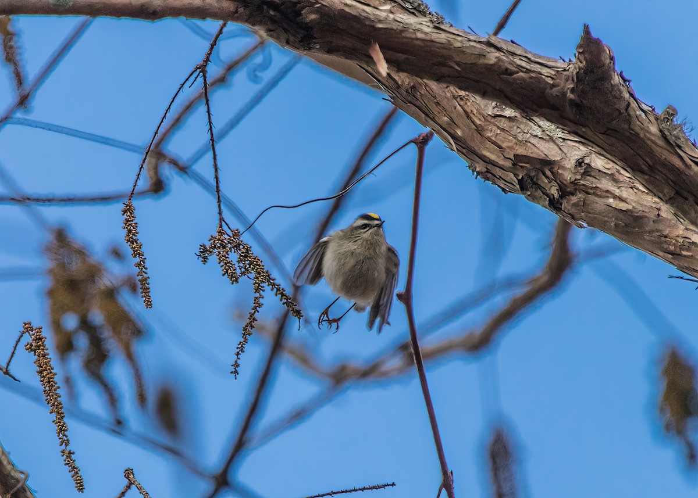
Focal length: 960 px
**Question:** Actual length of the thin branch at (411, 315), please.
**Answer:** approximately 234 mm

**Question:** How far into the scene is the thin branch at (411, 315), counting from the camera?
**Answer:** approximately 623 mm

